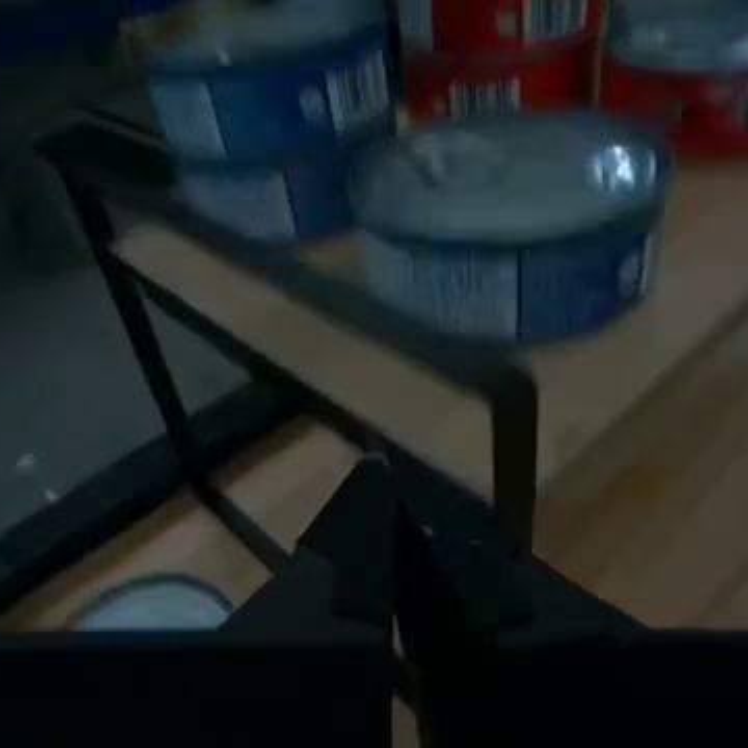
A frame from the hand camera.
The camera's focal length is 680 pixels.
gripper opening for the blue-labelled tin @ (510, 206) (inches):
3.0
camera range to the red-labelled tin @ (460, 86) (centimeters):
27.3
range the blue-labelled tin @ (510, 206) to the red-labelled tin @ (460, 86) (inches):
5.1
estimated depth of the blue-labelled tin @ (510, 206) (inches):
6.6
